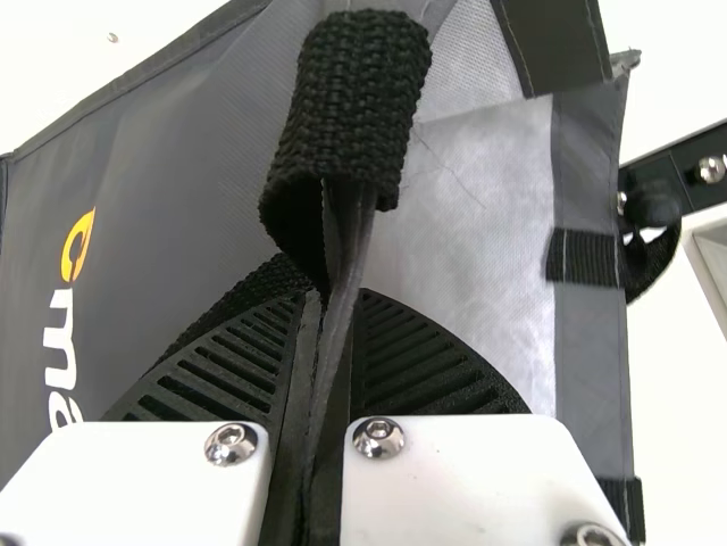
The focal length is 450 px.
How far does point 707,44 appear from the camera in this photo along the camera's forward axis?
0.987 ft

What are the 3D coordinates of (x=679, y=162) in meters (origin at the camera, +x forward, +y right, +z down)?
(0.234, 0.167, -0.058)

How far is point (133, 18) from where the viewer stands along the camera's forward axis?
56.2 centimetres

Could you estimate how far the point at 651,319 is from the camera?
0.42m

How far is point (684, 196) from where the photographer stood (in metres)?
0.24

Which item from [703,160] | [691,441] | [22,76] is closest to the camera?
[703,160]

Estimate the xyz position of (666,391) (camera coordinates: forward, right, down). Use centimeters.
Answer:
(43.3, 29.6, 11.7)

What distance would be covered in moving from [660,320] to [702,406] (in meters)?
0.09

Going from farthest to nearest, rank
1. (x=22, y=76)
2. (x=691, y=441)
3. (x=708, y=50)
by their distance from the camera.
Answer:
(x=22, y=76) > (x=691, y=441) > (x=708, y=50)

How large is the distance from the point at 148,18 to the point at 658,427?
749mm

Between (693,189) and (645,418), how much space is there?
312 millimetres

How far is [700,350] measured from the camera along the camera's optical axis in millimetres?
403

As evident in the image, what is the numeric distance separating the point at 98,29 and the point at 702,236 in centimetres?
69.0

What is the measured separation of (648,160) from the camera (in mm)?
238

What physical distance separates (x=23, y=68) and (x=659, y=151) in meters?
0.62

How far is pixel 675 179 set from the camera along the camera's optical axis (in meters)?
0.24

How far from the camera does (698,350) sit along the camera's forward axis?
40.4 cm

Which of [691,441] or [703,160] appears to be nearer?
[703,160]

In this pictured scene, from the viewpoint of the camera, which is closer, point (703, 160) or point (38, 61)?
point (703, 160)

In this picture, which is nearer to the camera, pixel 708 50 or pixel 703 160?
pixel 703 160

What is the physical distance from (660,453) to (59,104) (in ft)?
2.49

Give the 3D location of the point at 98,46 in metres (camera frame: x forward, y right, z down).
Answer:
(0.540, -0.326, -0.276)

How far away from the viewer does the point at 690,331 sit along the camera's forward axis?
40.2 centimetres
